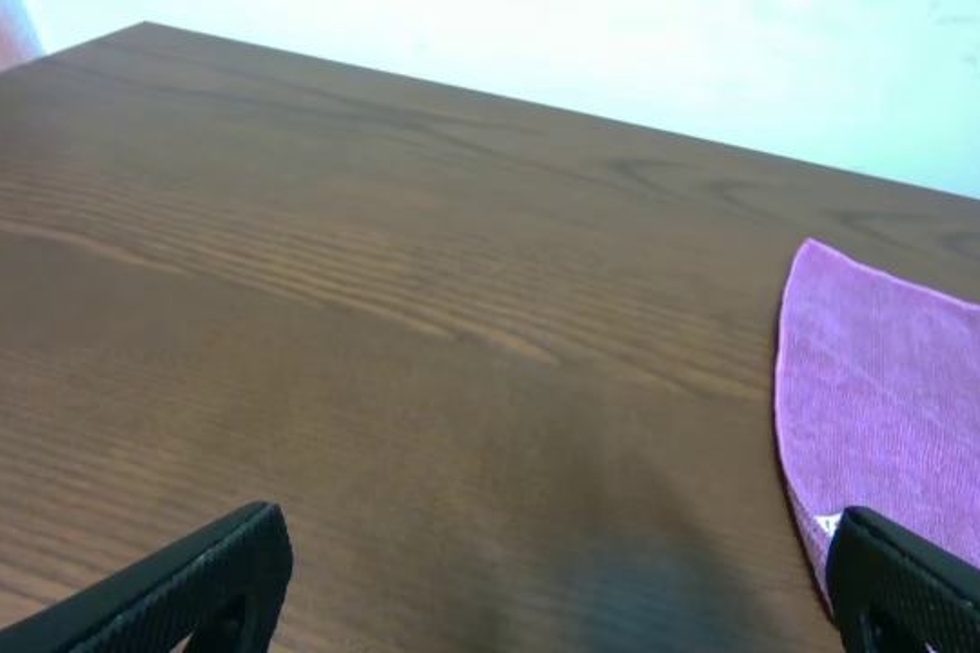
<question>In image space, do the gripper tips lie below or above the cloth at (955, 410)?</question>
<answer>In the image, the gripper tips are below the cloth at (955, 410).</answer>
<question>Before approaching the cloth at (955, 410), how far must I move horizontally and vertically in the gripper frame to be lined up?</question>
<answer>It's 0.24 m to the right and 0.12 m down.</answer>
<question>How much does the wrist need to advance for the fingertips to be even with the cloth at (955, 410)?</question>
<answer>Roughly 0.22 m ahead of the tips.</answer>
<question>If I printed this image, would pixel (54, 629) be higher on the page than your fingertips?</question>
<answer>No.</answer>
